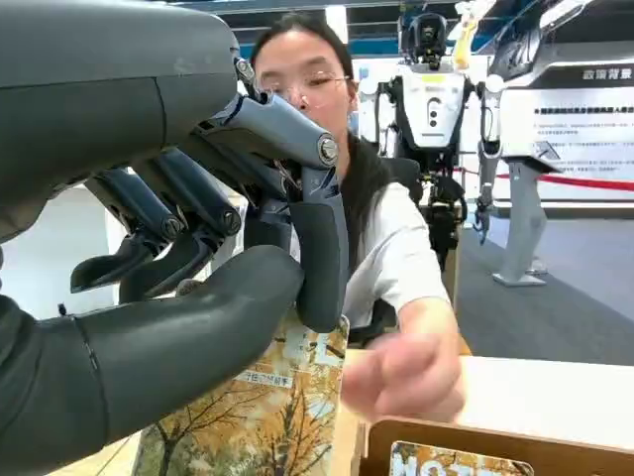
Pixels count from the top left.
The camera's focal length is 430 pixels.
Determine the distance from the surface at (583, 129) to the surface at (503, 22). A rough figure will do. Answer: 178 centimetres
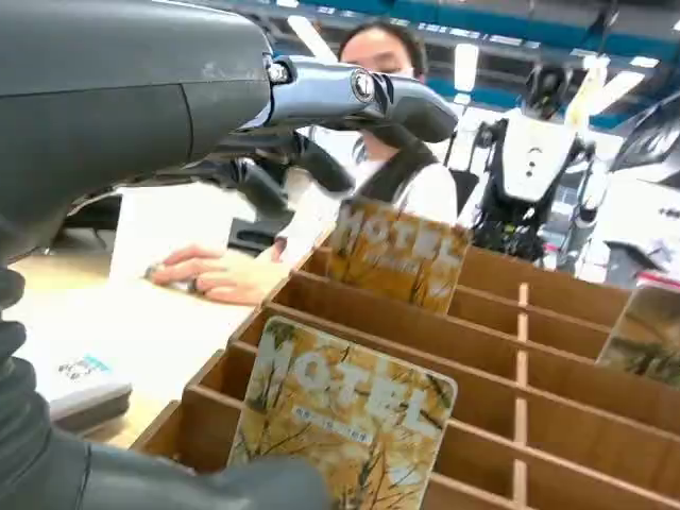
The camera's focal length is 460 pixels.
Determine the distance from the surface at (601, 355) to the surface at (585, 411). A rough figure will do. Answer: 3 centimetres
